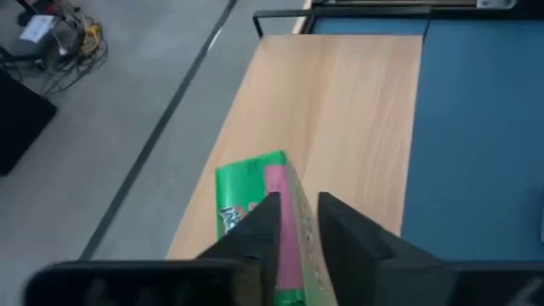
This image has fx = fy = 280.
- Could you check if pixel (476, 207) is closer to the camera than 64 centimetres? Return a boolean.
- true
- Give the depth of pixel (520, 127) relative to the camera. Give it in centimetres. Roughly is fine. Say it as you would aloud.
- thirty-seven centimetres
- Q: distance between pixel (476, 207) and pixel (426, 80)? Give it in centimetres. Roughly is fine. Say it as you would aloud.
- twenty-one centimetres
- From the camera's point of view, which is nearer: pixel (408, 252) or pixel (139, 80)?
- pixel (408, 252)
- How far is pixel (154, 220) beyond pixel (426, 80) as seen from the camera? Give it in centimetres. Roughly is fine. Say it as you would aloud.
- ninety-nine centimetres
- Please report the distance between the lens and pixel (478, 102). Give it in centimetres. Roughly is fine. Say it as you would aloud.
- forty centimetres
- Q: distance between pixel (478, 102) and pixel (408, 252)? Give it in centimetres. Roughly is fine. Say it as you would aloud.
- forty-four centimetres
